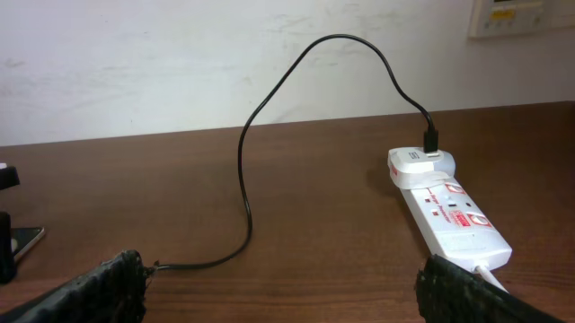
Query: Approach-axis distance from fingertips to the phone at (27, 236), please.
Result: About 22.5 centimetres.
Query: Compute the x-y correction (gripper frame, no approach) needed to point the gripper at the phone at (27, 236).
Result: Left 33.5 centimetres and down 17.3 centimetres.
